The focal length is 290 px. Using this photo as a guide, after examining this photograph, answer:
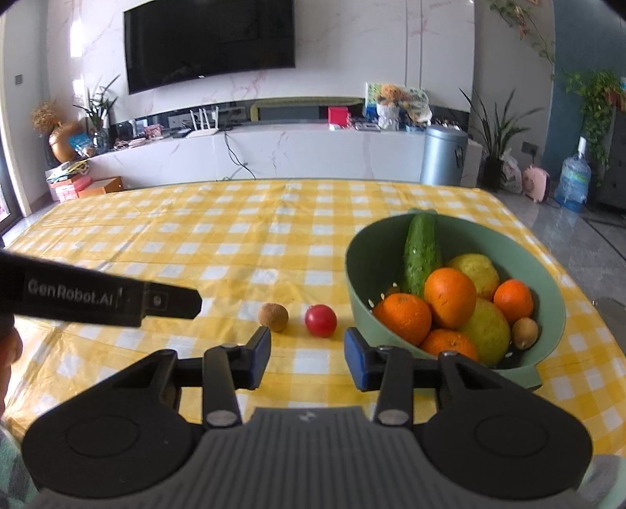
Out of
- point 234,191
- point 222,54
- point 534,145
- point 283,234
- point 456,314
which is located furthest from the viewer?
point 534,145

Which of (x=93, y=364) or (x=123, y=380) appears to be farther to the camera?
(x=93, y=364)

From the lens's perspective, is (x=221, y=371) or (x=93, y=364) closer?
(x=221, y=371)

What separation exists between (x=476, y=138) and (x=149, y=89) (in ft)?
7.740

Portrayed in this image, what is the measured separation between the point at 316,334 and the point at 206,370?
19.2 cm

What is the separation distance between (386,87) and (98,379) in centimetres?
198.2

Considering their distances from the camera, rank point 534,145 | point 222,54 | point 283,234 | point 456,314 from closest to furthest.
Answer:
point 456,314
point 283,234
point 222,54
point 534,145

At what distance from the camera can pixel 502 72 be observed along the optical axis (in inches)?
55.89

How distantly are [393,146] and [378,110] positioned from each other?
0.275 meters

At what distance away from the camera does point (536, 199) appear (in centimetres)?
161.7

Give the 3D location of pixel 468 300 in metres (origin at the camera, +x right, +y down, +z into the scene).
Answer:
(0.110, 0.025, 0.180)

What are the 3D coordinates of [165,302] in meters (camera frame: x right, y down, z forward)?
(-0.072, 0.019, 0.135)

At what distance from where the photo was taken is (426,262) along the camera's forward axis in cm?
24.1

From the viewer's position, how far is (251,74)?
5.299 feet

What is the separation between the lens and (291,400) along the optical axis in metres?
0.214

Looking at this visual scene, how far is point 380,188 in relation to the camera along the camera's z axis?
56.4 centimetres

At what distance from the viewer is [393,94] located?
158.6 cm

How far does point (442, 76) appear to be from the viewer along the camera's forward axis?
1524 mm

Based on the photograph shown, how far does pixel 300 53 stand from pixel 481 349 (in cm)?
194.7

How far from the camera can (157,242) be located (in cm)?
41.1

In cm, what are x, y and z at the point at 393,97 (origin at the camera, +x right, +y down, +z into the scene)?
(54.2, -105.6, 159.2)

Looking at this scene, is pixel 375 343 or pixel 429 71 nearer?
pixel 375 343

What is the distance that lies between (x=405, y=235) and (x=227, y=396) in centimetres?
26.4
